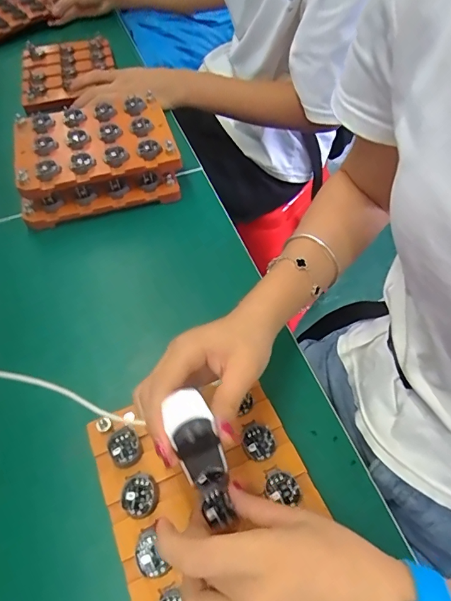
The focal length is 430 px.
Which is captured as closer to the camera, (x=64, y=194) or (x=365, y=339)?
(x=365, y=339)

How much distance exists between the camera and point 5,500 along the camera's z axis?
0.34 m

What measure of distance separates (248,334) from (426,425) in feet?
0.59

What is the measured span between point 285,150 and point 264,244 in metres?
0.20

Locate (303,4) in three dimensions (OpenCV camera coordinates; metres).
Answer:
(0.103, -0.390, 0.564)

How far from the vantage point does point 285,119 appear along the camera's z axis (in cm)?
69.0

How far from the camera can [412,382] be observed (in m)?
0.35

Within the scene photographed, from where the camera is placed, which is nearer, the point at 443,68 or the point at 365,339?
the point at 443,68

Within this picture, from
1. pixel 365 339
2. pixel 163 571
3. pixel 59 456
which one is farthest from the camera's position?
pixel 365 339

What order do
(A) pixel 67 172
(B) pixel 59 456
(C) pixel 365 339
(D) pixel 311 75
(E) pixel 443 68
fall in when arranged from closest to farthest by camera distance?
(E) pixel 443 68, (B) pixel 59 456, (C) pixel 365 339, (A) pixel 67 172, (D) pixel 311 75

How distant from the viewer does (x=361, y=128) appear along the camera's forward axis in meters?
0.32

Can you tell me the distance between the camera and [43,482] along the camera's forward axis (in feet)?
1.16

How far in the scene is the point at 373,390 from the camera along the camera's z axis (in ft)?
1.32

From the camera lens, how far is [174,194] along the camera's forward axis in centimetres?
52.9

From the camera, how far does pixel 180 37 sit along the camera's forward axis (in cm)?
107.5

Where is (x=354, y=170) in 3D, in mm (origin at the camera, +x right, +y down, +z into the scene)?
(117, -117, 386)

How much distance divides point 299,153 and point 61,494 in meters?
0.65

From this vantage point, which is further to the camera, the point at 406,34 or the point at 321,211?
the point at 321,211

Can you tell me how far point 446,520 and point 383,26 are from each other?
379 millimetres

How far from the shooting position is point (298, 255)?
0.37 m

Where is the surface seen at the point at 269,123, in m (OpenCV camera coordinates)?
(0.071, -0.287, 0.695)

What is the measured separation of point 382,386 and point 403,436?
46mm

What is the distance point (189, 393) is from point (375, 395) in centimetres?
21.8
